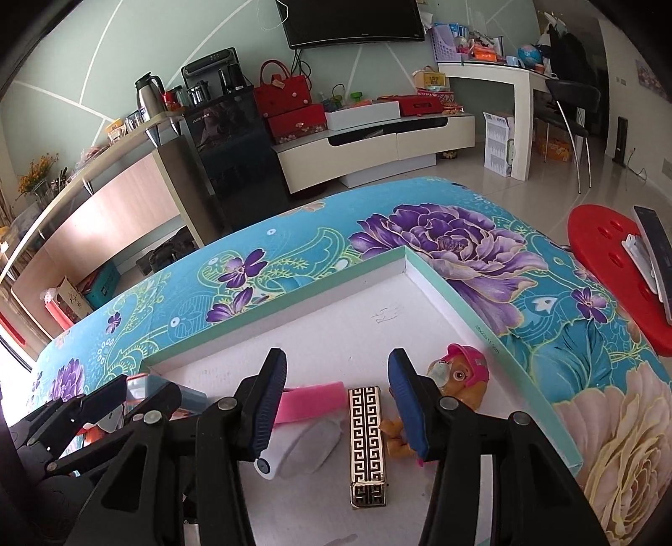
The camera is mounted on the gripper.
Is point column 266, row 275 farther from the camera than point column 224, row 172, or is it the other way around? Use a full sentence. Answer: Out of point column 266, row 275 and point column 224, row 172, the one further from the camera is point column 224, row 172.
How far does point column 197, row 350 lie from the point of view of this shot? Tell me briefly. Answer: The depth of point column 197, row 350 is 8.5 in.
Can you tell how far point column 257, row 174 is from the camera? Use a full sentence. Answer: Along the camera's viewing axis, point column 257, row 174 is 42.4 in out.
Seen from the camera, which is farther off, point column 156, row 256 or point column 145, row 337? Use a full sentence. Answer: Between point column 156, row 256 and point column 145, row 337, the greater distance from the camera belongs to point column 156, row 256.
